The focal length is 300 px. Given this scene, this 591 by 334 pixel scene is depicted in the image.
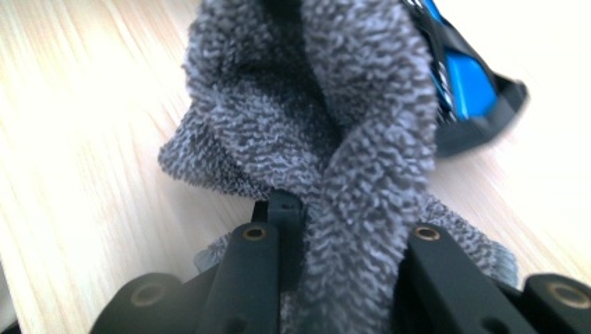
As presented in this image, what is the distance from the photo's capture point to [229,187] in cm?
11.6

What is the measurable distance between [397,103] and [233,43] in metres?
0.047

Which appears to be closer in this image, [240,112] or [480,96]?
[240,112]

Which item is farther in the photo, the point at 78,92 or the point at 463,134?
the point at 78,92

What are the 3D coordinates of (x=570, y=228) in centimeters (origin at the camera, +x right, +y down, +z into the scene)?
(12.6, 2.8, 13.7)

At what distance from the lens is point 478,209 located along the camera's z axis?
138 millimetres

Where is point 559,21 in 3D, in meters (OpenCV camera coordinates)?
(0.152, -0.084, 0.173)

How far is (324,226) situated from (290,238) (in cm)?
1.3

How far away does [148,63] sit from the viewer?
155 mm

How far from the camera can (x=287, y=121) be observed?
9.2 cm

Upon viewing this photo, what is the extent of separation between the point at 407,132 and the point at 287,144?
3.6 centimetres

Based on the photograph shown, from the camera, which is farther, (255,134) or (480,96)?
(480,96)

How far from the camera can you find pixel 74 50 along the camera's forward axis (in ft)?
0.511

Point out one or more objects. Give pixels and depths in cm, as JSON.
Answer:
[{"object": "grey cloth", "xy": [328, 131], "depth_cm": 9.3}]

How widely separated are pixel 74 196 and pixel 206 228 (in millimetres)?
61

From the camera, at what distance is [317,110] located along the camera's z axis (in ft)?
0.305

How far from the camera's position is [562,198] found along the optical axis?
5.57 inches

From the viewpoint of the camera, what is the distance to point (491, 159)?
0.479 ft
